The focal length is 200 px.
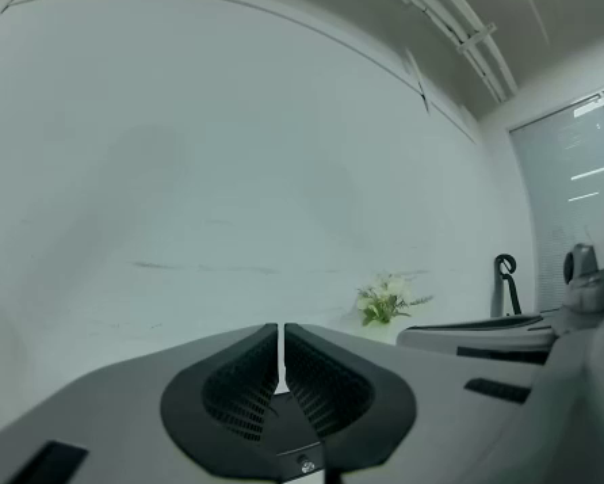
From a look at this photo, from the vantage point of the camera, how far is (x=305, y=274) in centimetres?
52.7

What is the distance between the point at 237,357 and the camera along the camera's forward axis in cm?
7.4

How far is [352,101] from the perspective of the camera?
707 millimetres

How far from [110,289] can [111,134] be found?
1.170 feet

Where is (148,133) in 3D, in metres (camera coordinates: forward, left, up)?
(0.367, 0.360, 0.256)

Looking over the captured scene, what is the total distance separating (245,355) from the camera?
3.12 inches

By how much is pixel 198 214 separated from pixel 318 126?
1.526 ft

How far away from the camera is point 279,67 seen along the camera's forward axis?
0.563 meters

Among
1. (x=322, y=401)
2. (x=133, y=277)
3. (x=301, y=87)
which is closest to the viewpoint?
(x=322, y=401)

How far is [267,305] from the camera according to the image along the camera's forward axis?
0.472 metres

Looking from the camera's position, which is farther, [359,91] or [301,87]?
[359,91]

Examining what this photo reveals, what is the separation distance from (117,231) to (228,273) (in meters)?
0.260

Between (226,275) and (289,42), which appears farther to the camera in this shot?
(289,42)

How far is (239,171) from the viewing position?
0.469 meters

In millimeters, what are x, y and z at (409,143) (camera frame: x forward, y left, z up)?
(855, -515, 456)

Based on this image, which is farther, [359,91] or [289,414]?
[359,91]

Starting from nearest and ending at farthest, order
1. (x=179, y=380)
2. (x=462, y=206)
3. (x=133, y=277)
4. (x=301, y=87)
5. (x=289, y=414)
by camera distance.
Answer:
(x=179, y=380) → (x=289, y=414) → (x=133, y=277) → (x=301, y=87) → (x=462, y=206)

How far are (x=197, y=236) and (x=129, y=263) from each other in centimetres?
15.7

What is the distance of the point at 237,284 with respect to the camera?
0.444 meters

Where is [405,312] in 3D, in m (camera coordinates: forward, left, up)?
(0.542, -0.293, -0.199)

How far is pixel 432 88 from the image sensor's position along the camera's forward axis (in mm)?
1218

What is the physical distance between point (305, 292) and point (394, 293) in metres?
0.229

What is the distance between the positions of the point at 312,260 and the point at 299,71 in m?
0.667
